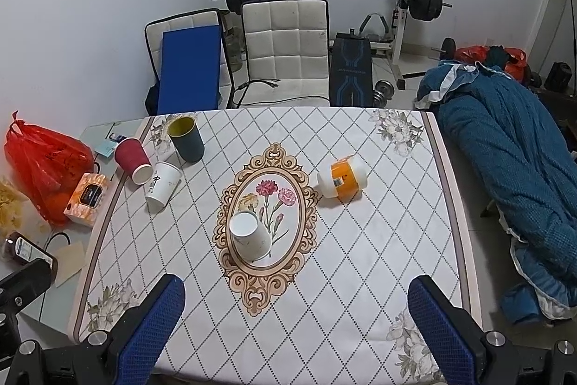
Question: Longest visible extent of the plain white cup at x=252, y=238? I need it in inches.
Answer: 3.9 inches

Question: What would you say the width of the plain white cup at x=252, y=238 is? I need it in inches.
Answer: 2.7 inches

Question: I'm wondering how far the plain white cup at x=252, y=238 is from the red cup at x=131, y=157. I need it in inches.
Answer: 17.3 inches

